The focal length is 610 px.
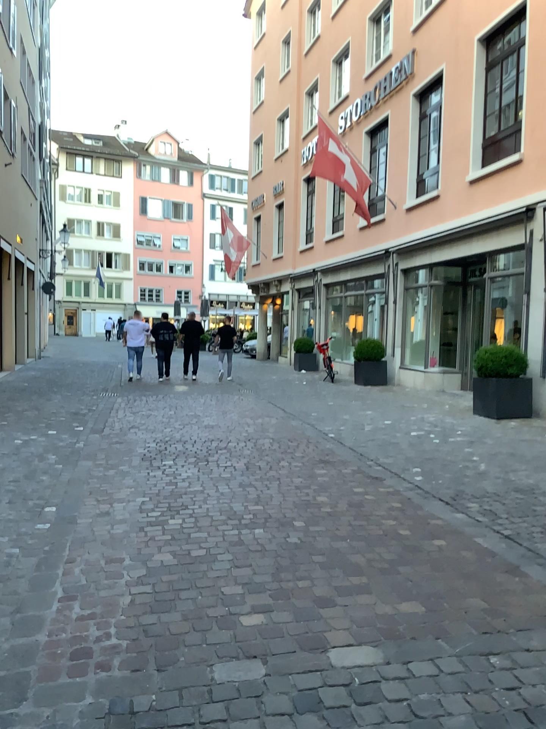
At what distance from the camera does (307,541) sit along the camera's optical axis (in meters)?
3.64

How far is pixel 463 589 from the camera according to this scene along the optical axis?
300 centimetres

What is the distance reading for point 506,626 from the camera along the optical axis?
2.63 metres

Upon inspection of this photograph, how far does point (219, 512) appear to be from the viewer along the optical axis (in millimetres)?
4215

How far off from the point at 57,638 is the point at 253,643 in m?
0.83

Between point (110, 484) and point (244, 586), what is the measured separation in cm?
227

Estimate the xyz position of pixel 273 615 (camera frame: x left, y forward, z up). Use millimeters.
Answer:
(-5, 2693, -1148)

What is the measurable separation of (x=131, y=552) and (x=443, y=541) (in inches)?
73.9

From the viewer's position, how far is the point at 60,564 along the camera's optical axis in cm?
332

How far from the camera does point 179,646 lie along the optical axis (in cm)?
245

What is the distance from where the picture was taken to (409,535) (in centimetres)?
381

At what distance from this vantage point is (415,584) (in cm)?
305

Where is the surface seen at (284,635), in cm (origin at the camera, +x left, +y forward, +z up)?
(-5, 252, -116)

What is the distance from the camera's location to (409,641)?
8.15ft

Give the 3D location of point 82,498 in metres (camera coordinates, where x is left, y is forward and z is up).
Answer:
(1.42, 4.54, -1.06)
